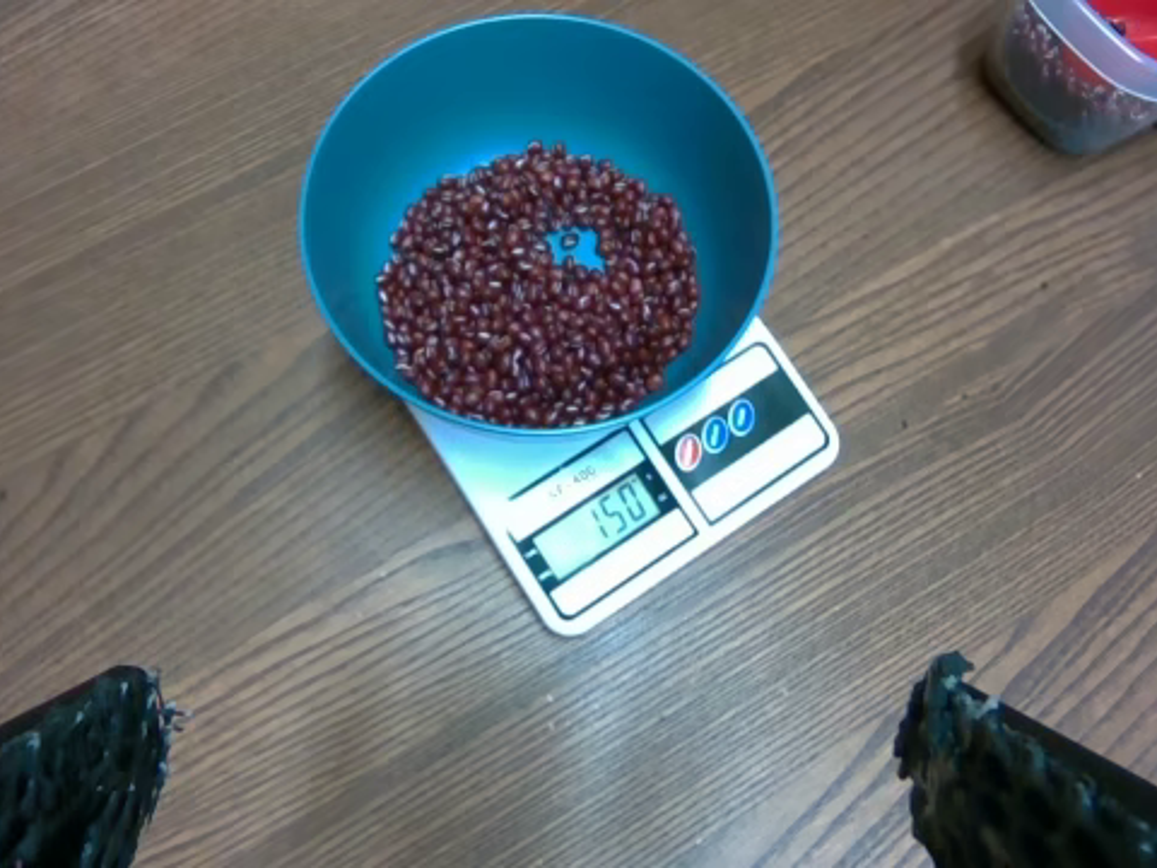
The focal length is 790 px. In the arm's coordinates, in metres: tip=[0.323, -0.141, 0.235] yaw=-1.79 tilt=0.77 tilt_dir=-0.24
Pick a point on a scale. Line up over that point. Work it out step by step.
Scale: pixel (748, 447)
Where the gripper would land: (528, 698)
Error right in the image ≈ 0.094 m
Error up in the image ≈ 0.104 m
Image right, in the arm's axes = (cos(yaw), sin(yaw)) = (cos(-1.79), sin(-1.79)) = (-0.217, -0.976)
Image up, in the arm's axes = (-sin(yaw), cos(yaw)) = (0.976, -0.217)
Move = error right × image right + error up × image up = 0.094 × (-0.217, -0.976) + 0.104 × (0.976, -0.217) = (0.081, -0.114) m
Target = tip + move = (0.323, -0.141) + (0.081, -0.114) = (0.404, -0.255) m
Distance to move = √(0.081² + (-0.114)²) = 0.140 m
Lined up before the move (within 0.02 m)? 0.140 ≥ 0.02, so no
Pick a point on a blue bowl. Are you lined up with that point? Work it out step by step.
Blue bowl: pixel (341, 169)
Where the gripper would land: (528, 698)
Error right in the image ≈ -0.072 m
Error up in the image ≈ 0.187 m
Image right, in the arm's axes = (cos(yaw), sin(yaw)) = (cos(-1.79), sin(-1.79)) = (-0.217, -0.976)
Image up, in the arm's axes = (-sin(yaw), cos(yaw)) = (0.976, -0.217)
Move = error right × image right + error up × image up = -0.072 × (-0.217, -0.976) + 0.187 × (0.976, -0.217) = (0.198, 0.030) m
Target = tip + move = (0.323, -0.141) + (0.198, 0.030) = (0.521, -0.111) m
Distance to move = √(0.198² + 0.030²) = 0.200 m
Lined up (within 0.02 m)? 0.200 ≥ 0.02, so no
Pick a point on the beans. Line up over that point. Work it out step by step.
Beans: pixel (538, 285)
Where the gripper would land: (528, 698)
Error right in the image ≈ 0.002 m
Error up in the image ≈ 0.161 m
Image right, in the arm's axes = (cos(yaw), sin(yaw)) = (cos(-1.79), sin(-1.79)) = (-0.217, -0.976)
Image up, in the arm's axes = (-sin(yaw), cos(yaw)) = (0.976, -0.217)
Move = error right × image right + error up × image up = 0.002 × (-0.217, -0.976) + 0.161 × (0.976, -0.217) = (0.157, -0.037) m
Target = tip + move = (0.323, -0.141) + (0.157, -0.037) = (0.480, -0.178) m
Distance to move = √(0.157² + (-0.037)²) = 0.161 m
Lined up before the move (within 0.02 m)? 0.161 ≥ 0.02, so no
